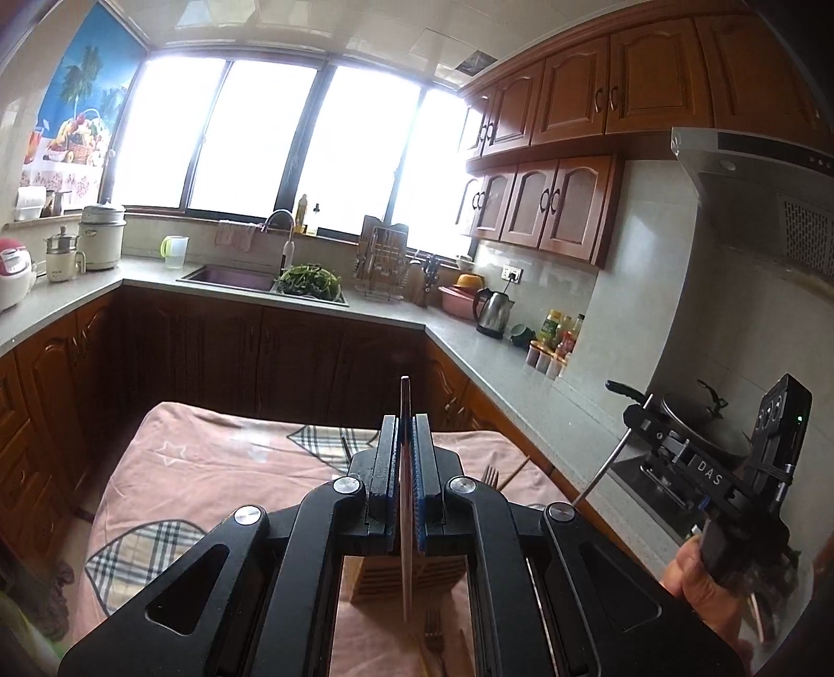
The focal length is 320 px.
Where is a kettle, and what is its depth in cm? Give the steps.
Location: (493, 316)
Endpoints: (472, 306), (508, 318)
Apparent span = √((508 - 472)² + (318 - 306)²) = 38 px
Real span ≈ 19.5 cm
Distance = focal length × real span / apparent span = 320 × 19.5 / 38 = 164.2 cm
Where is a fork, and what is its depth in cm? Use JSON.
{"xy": [490, 473], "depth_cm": 60.5}
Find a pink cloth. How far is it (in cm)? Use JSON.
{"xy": [192, 464], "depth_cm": 41.3}
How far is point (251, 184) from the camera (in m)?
1.67
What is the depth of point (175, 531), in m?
0.29
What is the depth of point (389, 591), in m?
0.30
